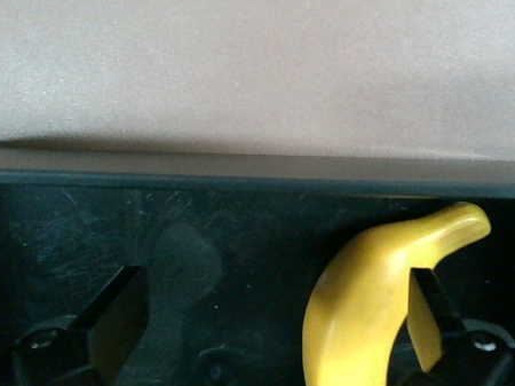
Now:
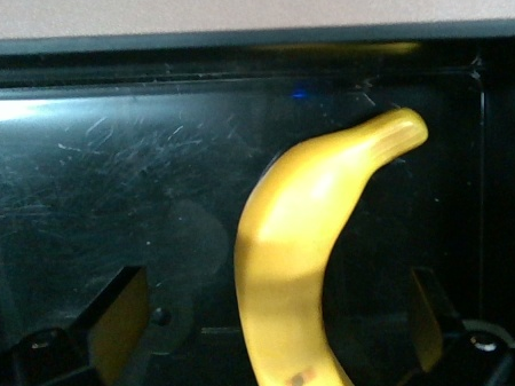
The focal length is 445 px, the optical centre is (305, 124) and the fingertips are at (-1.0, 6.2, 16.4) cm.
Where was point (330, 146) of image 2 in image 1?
[401, 236]
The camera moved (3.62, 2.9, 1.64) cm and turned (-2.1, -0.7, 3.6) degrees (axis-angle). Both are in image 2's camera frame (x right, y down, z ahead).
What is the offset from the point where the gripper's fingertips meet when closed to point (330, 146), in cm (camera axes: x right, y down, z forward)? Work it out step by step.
In image 1: (401, 236)
Lens distortion: small
Without the rotation = (401, 236) rotated by (2.1, 0.7, -3.6) degrees = (412, 213)
Disparity in x = 412 - 330 = 82 px
Pixels from centre = 412 - 305 = 107 px
Depth = (focal length * move right - pixels from centre * move ahead) / disparity = (445 * 3.62 - 107 * 1.64) / 82 = (1610.9 - 175.48) / 82 = 1435.42 / 82 = 17.5 cm
Right of the camera = (x - centre x) * depth / focal length = (330 - 305) * 17.5 / 445 = 1.0 cm
Down from the camera = (y - centre y) * depth / focal length = (146 - 124) * 17.5 / 445 = 0.9 cm
Offset = (right, down, depth) - fingertips = (1.0, 0.9, 17.5) - (-1.0, 6.2, 16.4) = (2.0, -5.3, 1.1) cm
Would the fingertips close on that exact spot? no
